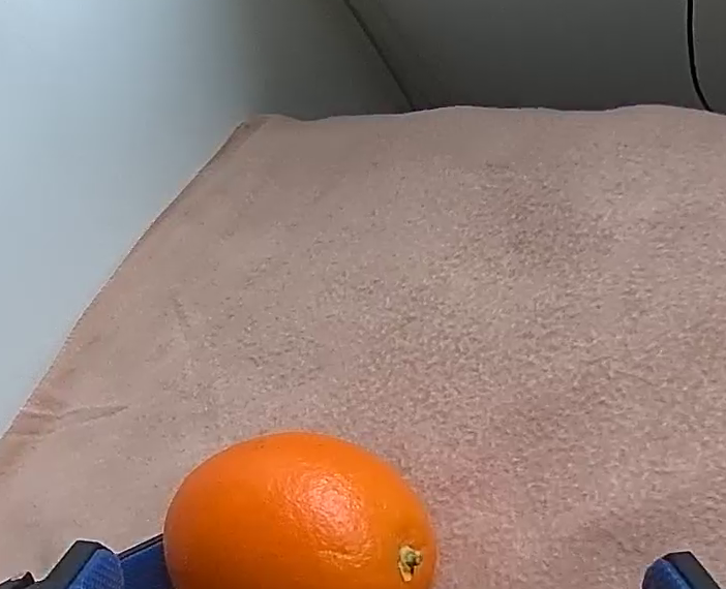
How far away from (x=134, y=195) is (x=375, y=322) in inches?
8.52

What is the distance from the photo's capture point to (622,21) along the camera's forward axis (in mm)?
343

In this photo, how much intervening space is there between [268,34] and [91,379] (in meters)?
0.270

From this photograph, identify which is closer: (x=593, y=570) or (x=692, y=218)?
(x=593, y=570)

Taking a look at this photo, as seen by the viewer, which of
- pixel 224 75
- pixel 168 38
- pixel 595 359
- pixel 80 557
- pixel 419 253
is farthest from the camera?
pixel 224 75

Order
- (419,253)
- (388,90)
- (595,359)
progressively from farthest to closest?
1. (388,90)
2. (419,253)
3. (595,359)

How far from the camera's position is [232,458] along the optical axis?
0.160 metres

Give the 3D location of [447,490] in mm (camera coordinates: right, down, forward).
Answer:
(25, 58, 182)

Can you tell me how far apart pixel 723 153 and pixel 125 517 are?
0.278 m

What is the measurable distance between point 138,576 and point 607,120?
24.5 centimetres

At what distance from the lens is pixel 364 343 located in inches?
9.38

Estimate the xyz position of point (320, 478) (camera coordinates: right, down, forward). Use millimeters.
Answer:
(-10, 44, 147)

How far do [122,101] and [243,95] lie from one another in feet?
0.304

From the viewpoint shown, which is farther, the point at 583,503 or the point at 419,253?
the point at 419,253

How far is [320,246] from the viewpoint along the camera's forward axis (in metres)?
0.292

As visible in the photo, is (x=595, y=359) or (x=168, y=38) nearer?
(x=595, y=359)

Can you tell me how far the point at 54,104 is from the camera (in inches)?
13.11

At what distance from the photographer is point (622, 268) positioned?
19.6 centimetres

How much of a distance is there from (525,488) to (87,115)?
32.3cm

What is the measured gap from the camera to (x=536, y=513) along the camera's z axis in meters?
0.163

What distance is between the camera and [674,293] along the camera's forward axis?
181mm

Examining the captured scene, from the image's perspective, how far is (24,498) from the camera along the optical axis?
0.294m

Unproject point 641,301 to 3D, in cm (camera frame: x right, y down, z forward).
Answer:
(8.7, 0.0, 18.6)
